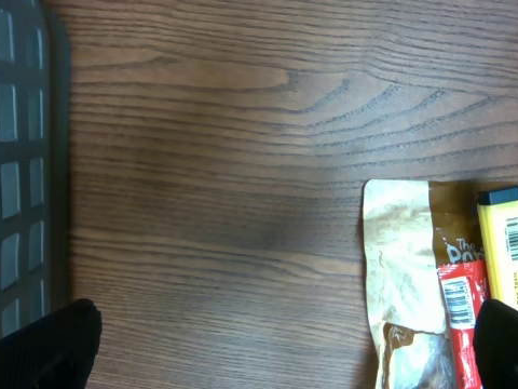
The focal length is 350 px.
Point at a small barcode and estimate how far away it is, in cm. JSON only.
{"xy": [514, 223], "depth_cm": 20.3}
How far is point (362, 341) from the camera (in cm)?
26.3
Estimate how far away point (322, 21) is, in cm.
22.3
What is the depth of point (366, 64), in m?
0.23
